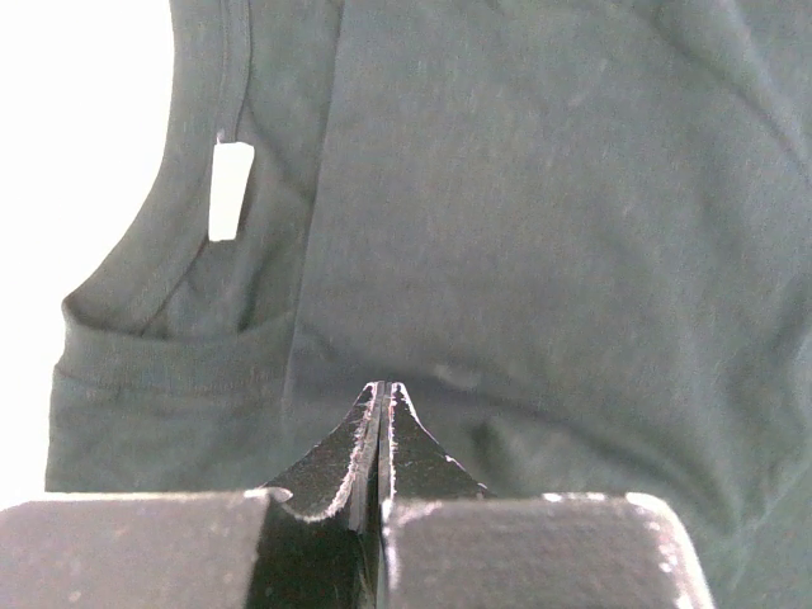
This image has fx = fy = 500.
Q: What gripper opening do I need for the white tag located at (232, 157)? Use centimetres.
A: 1.2 cm.
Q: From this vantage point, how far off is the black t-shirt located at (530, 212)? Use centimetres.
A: 17.8 cm.
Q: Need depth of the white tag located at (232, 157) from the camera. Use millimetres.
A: 177 mm.
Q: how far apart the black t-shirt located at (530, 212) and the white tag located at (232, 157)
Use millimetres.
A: 109 mm.
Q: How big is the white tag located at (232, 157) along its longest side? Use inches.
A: 1.4 in.
